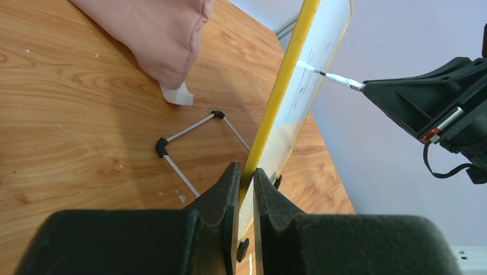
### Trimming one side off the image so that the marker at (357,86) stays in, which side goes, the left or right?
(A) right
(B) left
(B) left

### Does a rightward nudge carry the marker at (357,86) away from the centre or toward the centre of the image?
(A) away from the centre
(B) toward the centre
(A) away from the centre

